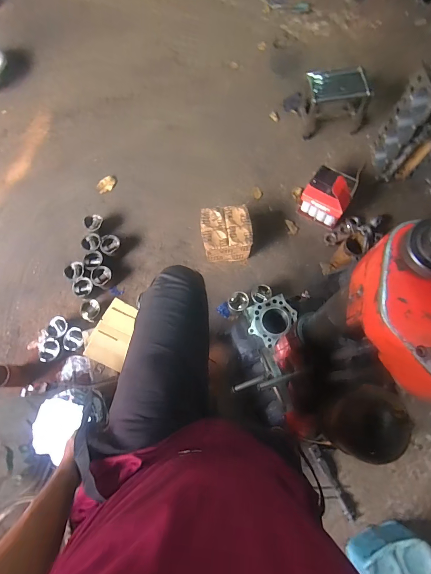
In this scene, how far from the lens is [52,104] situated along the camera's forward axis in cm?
176.7

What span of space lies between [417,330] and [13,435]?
1204 mm

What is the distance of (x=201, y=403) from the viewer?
0.534 meters

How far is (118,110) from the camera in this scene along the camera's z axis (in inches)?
71.37

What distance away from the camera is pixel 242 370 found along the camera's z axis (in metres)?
1.246

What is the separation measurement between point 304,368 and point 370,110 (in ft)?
5.457

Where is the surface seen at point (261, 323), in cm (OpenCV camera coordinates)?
(16.3, 13.0, 108.9)

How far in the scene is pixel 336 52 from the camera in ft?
6.309

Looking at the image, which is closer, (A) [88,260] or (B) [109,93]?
(A) [88,260]

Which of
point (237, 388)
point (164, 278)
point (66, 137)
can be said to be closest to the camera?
point (164, 278)

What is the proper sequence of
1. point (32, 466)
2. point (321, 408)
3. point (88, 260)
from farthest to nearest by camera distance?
point (88, 260) > point (32, 466) > point (321, 408)

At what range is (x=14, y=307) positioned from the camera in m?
1.474

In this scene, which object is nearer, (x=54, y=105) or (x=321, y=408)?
(x=321, y=408)

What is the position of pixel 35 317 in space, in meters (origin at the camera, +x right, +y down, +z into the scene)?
(-0.850, 0.142, 1.451)

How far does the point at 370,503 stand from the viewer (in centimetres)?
117.7

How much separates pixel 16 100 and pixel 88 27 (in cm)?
62.6

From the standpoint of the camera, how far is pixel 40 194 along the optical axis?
1.604 meters

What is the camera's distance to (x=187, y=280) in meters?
0.588

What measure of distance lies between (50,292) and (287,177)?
1.308m

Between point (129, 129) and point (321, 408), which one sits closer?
point (321, 408)

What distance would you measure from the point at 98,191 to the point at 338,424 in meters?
1.544

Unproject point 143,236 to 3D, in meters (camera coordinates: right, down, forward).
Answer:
(-0.358, -0.251, 1.538)

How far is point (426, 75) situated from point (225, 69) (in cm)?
117.4
